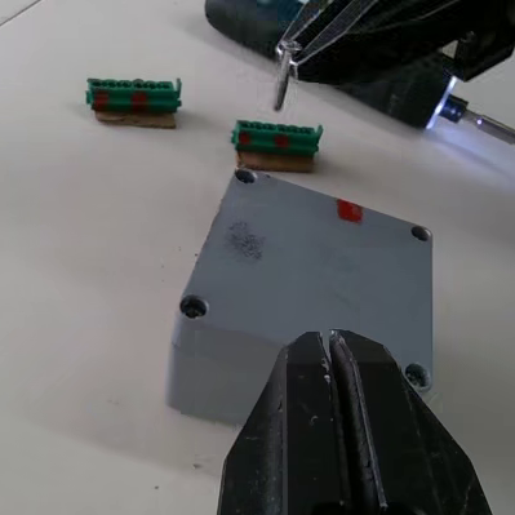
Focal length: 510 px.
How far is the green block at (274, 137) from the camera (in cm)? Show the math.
Actual span ~ 4.7 cm
Edge pixels: (233, 135), (318, 141)
Apparent span = sqrt((318 - 233)**2 + (141 - 135)**2) = 85 px
Distance from the camera = focal length * actual span / apparent span = 510 * 4.7 / 85 = 28.2 cm
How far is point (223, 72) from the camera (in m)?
0.324
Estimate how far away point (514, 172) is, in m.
0.339
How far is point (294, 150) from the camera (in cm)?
27.7
